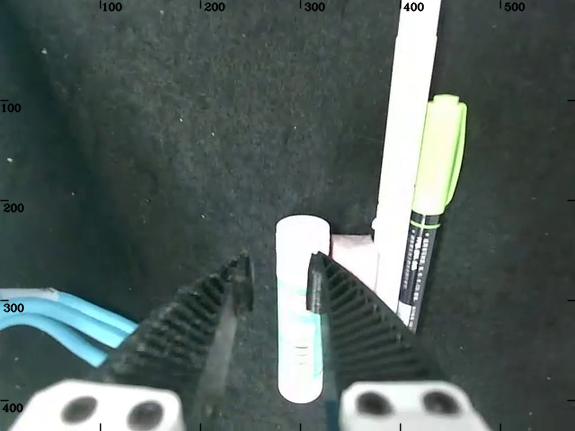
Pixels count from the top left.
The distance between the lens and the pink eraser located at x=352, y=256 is 15.6 centimeters.
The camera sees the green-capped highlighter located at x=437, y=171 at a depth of 14.2 centimeters.
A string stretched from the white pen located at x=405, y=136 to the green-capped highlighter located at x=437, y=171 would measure 1.7 centimeters.
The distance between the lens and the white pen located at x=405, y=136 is 14.1 centimeters.
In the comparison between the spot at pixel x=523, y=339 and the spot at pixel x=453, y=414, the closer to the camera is the spot at pixel x=453, y=414.
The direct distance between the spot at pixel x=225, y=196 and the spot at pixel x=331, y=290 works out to 6.5 centimeters.
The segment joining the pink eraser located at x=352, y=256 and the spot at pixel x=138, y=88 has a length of 9.9 centimeters.
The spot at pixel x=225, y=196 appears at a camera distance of 16.0 centimeters.
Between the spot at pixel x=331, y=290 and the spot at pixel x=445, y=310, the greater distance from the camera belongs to the spot at pixel x=445, y=310.
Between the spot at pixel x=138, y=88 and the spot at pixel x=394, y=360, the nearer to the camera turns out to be the spot at pixel x=394, y=360.
